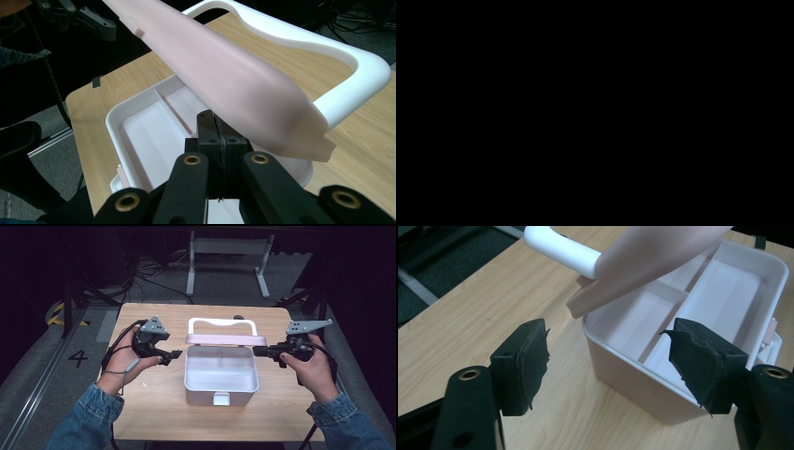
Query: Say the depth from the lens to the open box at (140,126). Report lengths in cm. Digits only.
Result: 28.2
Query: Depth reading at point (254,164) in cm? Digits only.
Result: 6.9
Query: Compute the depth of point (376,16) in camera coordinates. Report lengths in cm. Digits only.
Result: 142.9
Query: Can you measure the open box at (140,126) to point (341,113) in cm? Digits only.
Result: 23.2
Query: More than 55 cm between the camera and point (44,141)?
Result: yes
